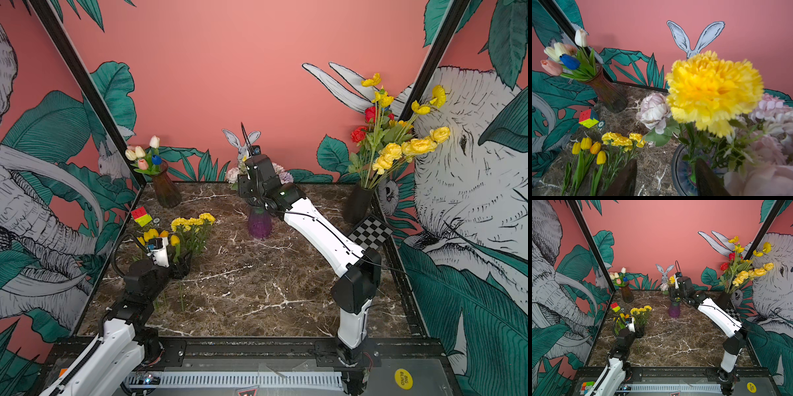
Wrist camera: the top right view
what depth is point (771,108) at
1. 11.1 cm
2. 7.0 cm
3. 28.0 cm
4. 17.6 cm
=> 1
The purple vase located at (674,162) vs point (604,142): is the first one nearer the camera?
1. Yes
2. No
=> 1
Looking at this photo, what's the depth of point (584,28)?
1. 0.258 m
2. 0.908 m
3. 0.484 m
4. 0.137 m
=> 3
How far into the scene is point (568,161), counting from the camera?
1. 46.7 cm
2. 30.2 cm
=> 1
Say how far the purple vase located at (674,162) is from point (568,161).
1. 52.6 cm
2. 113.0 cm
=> 1
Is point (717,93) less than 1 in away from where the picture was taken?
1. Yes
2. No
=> 2
